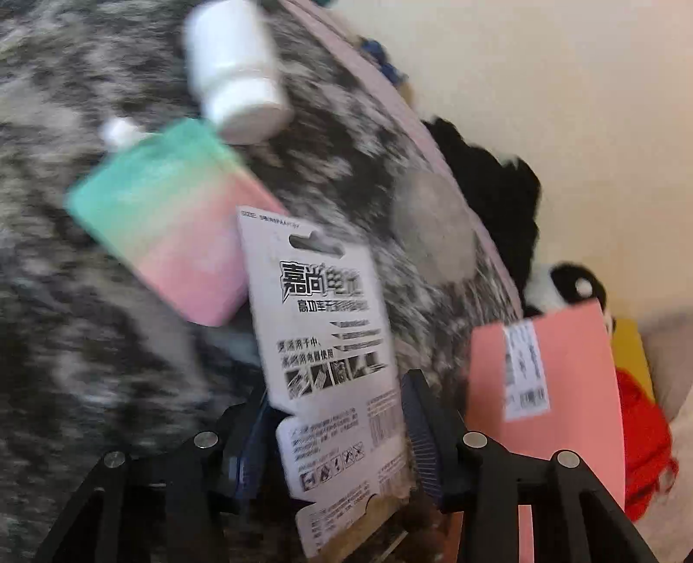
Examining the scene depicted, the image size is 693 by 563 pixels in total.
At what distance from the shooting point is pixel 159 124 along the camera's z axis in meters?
0.091

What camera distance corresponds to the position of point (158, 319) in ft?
0.267

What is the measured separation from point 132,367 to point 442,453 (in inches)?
3.74

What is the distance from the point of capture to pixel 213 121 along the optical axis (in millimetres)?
99

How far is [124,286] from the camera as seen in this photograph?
75 millimetres

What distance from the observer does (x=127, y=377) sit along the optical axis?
0.224ft

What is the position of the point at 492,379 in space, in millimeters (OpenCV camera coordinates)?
(131, 77, 215)

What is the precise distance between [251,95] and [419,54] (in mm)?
468

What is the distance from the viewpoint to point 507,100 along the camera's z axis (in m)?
0.384

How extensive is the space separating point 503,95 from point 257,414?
1.964 ft

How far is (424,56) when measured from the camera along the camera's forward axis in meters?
0.370

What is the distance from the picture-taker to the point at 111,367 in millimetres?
65

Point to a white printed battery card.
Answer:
(320, 338)

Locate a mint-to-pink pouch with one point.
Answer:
[173, 217]

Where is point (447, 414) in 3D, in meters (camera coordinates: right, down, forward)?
(0.033, 0.038, 0.078)

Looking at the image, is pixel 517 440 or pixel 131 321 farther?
pixel 517 440

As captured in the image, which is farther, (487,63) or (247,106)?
(487,63)

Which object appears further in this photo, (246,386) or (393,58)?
(393,58)

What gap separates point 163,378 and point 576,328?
284 millimetres
